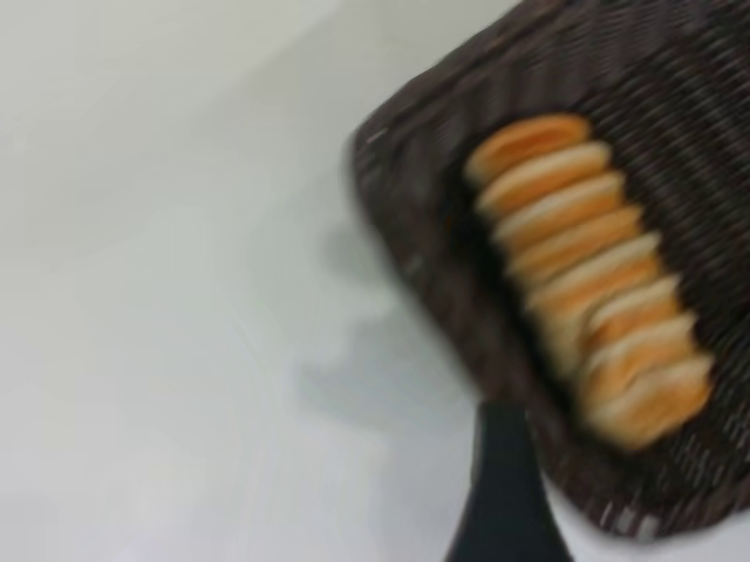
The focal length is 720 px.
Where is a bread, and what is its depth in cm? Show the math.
Pixel: (527, 139)
Edge pixels: (514, 122), (530, 157)
Size in pixels = sqrt((530 - 514)**2 + (157 - 122)**2) = 38 px
Real size ~ 1.7 cm
Distance = focal length * real size / size in pixels = 720 * 1.7 / 38 = 32.2 cm
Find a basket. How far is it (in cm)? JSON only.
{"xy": [654, 69], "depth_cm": 35.0}
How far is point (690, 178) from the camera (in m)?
0.352
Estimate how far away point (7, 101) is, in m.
0.378
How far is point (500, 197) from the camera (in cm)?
31.0
